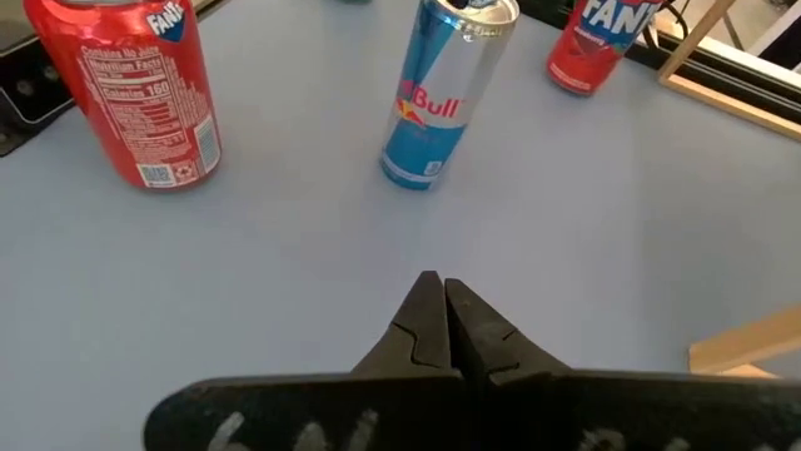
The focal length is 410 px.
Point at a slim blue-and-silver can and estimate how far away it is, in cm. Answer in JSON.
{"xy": [459, 35], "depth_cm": 20.6}
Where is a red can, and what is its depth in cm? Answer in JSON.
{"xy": [120, 43], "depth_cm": 17.1}
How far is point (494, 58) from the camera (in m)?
0.225
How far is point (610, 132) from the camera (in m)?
0.416
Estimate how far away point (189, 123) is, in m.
0.222
